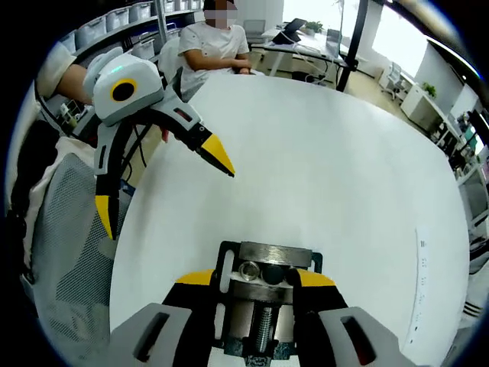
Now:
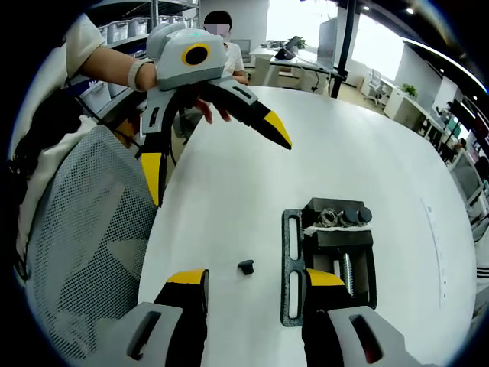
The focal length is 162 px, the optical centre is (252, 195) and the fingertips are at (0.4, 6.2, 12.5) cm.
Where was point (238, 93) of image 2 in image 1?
[177, 117]
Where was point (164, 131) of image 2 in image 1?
[112, 169]
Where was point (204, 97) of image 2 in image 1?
[149, 121]
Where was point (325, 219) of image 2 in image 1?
[246, 271]
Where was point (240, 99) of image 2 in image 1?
[179, 123]
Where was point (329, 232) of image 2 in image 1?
[247, 284]
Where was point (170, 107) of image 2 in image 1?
[116, 142]
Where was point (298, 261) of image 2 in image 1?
[226, 294]
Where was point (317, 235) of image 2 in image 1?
[234, 285]
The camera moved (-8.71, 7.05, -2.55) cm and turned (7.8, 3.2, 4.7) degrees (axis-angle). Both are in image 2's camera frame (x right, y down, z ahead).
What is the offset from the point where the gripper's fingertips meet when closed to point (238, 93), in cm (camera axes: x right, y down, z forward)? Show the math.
Same point in image 1: (177, 117)
Lens distortion: too large to triangulate
Depth by eye ≈ 16.4 cm
Right of the camera ≈ -1.7 cm
Down from the camera ≈ -12.0 cm
From the fingertips = (right, down, depth) - fingertips = (-1.7, -12.0, 16.4) - (0.4, 6.2, 12.5) = (-2.1, -18.2, 3.9) cm
Between the fingers? no
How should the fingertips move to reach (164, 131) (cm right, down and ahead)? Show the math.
Same point in image 1: (112, 169)
Lens distortion: too large to triangulate
Depth by eye ≈ 13.4 cm
Right of the camera ≈ -8.7 cm
Down from the camera ≈ -6.3 cm
From the fingertips = (right, down, depth) - fingertips = (-8.7, -6.3, 13.4) - (0.4, 6.2, 12.5) = (-9.1, -12.5, 0.9) cm
Between the fingers? no
